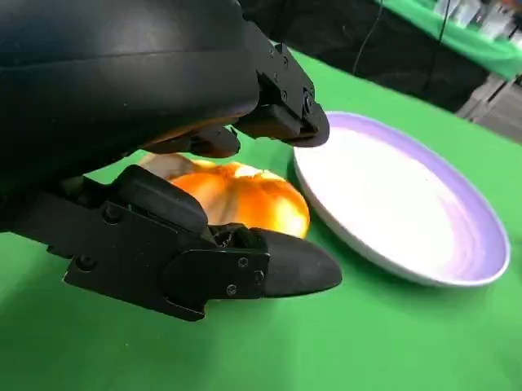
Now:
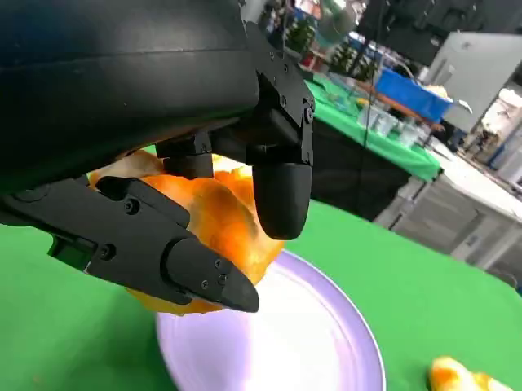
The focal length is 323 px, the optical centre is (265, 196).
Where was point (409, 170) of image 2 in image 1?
[488, 67]
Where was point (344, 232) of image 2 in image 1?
[432, 122]
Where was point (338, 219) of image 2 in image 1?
[424, 111]
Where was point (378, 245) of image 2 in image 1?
[466, 136]
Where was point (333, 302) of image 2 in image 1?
[441, 176]
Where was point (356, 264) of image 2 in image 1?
[449, 150]
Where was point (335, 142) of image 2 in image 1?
[406, 38]
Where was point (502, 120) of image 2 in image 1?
out of view
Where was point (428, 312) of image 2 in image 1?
out of view
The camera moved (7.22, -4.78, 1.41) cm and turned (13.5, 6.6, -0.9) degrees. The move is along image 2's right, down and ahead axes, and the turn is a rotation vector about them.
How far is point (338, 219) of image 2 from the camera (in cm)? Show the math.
Same point in image 1: (424, 111)
Lens distortion: small
With the camera's turn undone = (424, 111) rotated by (-13.5, -6.6, 0.9) degrees = (377, 193)
Shift in x = 377 - 338 = 39 px
Pixels from centre = 377 - 265 = 112 px
Depth = (focal length * move right - pixels from centre * move ahead) / shift = (323 * 7.22 - 112 * 1.41) / 39 = (2332.06 - 157.92) / 39 = 2174.14 / 39 = 55.7 cm
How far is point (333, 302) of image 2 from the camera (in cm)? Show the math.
Same point in image 1: (441, 176)
Lens distortion: small
With the camera's turn undone = (441, 176) rotated by (-13.5, -6.6, 0.9) degrees = (397, 254)
Shift in x = 397 - 333 = 64 px
Pixels from centre = 397 - 265 = 132 px
Depth = (focal length * move right - pixels from centre * move ahead) / shift = (323 * 7.22 - 132 * 1.41) / 64 = (2332.06 - 186.12) / 64 = 2145.94 / 64 = 33.5 cm
